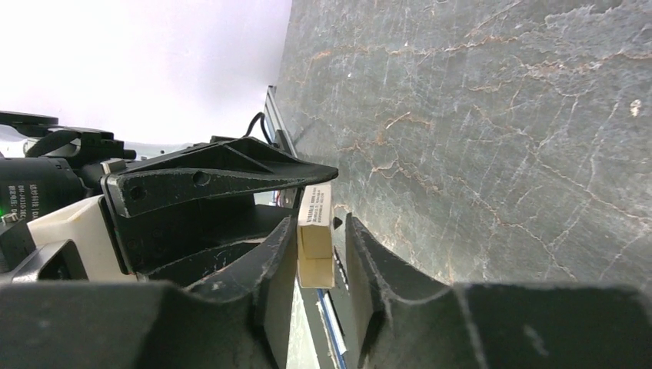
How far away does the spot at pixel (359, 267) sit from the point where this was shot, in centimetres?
The depth is 9.2 centimetres.

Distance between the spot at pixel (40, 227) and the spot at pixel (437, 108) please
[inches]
About 9.1 inches, straight-line.

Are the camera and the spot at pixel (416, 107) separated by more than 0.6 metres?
Nope.

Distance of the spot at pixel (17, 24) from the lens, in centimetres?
60.0 centimetres or so.

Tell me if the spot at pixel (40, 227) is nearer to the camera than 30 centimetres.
Yep.

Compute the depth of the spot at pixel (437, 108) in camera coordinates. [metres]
Roughly 0.218 metres.

